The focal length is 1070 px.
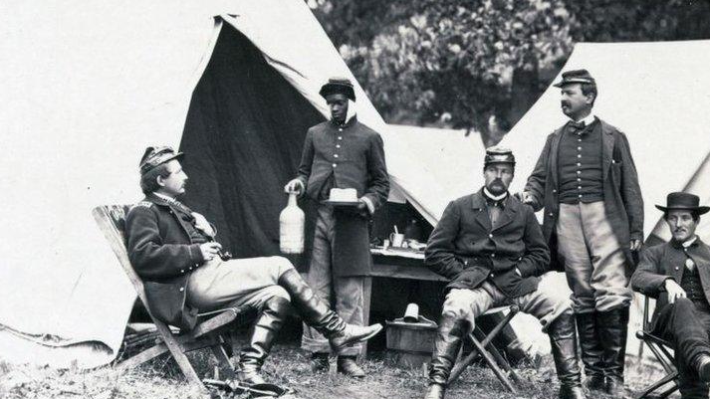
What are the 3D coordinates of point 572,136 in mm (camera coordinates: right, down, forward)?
(1306, -377, 6407)

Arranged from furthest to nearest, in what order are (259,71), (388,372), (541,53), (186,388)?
(541,53), (259,71), (388,372), (186,388)

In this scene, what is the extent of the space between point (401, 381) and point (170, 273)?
61.5 inches

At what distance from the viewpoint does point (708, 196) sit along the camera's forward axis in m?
7.54

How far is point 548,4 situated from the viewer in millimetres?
13524

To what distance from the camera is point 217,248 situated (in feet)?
18.8

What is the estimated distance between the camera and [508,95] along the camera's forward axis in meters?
14.7

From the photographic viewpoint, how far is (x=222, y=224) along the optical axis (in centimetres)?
776

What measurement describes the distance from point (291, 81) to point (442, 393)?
2398 mm

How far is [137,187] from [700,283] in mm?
3263

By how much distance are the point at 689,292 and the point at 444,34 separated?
8.39 meters

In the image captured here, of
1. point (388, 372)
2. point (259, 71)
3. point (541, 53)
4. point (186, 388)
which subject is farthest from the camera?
point (541, 53)

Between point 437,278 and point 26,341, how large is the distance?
2.55 m

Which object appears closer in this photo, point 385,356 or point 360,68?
point 385,356

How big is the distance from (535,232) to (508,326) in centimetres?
110

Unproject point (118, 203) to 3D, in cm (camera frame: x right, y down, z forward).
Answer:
(-138, 2, 635)

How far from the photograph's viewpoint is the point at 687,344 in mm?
5365

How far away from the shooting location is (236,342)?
7.48 metres

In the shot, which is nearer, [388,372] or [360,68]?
[388,372]

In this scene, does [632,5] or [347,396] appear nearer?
[347,396]

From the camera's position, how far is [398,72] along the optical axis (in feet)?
46.1

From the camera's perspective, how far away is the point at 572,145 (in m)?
6.38

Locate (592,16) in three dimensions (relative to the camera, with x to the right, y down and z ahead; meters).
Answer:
(3.03, -2.33, 13.52)
